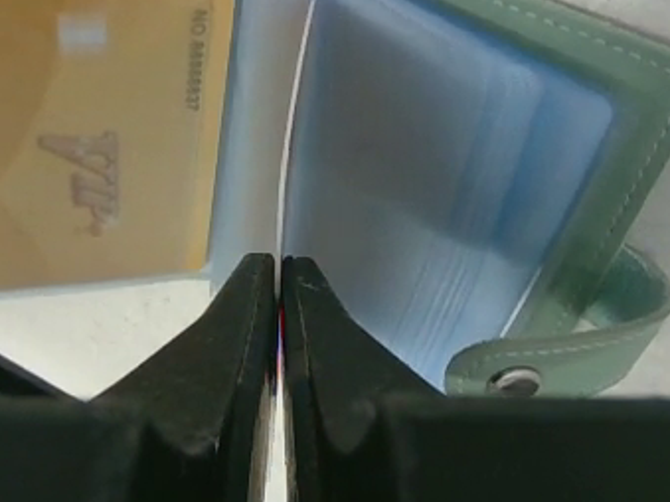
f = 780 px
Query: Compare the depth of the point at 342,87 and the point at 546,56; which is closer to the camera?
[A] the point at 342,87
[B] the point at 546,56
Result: [B] the point at 546,56
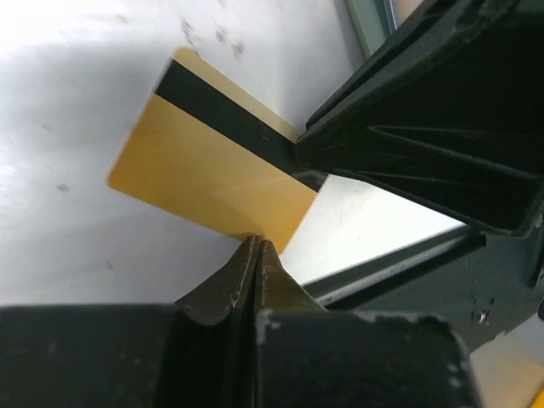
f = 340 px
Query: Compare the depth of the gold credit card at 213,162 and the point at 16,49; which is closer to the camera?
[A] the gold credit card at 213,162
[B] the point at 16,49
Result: [B] the point at 16,49
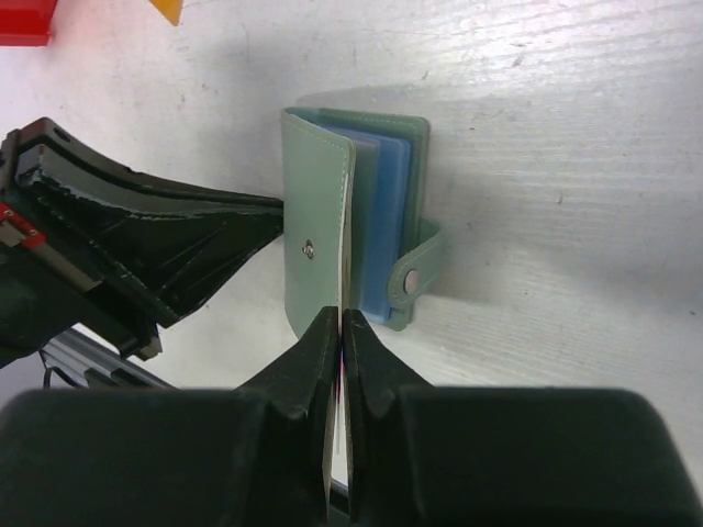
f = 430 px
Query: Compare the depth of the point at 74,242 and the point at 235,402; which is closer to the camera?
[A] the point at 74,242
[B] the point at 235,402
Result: [B] the point at 235,402
